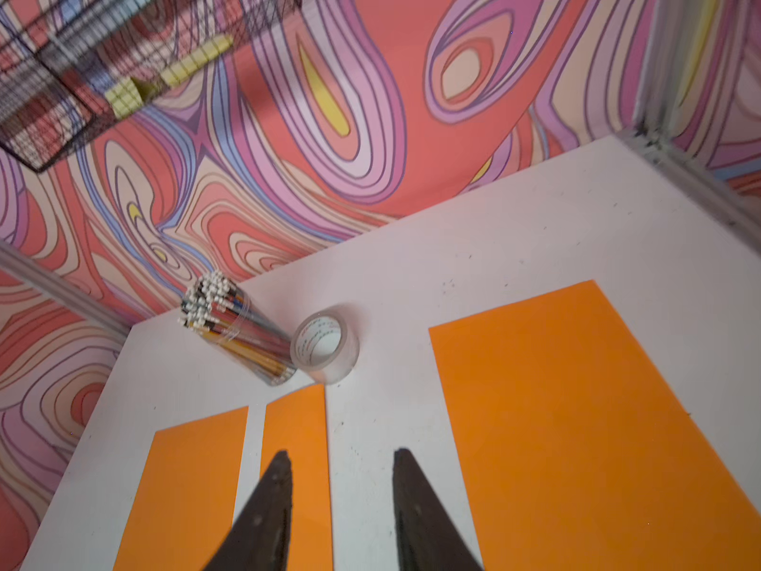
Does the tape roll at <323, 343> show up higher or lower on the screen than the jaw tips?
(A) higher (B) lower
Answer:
A
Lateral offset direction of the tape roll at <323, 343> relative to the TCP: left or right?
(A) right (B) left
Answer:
B
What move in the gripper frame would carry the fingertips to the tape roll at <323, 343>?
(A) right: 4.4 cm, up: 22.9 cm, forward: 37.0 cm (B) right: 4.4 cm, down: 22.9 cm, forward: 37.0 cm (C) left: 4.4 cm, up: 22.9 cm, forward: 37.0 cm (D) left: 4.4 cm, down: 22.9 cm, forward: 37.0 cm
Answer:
D
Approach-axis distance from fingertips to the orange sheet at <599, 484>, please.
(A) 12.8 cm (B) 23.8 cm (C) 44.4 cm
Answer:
A
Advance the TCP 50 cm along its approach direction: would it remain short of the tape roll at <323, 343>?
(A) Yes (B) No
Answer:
B
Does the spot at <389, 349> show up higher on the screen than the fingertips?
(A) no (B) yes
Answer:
B
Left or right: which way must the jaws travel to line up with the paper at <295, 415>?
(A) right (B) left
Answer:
B
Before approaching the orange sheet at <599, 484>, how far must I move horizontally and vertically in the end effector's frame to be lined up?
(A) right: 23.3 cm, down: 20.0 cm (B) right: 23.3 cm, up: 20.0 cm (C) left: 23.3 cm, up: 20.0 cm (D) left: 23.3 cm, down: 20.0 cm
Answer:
A
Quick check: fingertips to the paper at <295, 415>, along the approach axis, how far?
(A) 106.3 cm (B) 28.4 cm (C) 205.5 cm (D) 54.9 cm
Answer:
B
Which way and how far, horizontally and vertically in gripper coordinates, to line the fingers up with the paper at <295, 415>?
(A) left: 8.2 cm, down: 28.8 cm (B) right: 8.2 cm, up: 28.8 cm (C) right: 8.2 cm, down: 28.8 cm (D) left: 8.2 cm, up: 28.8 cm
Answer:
A
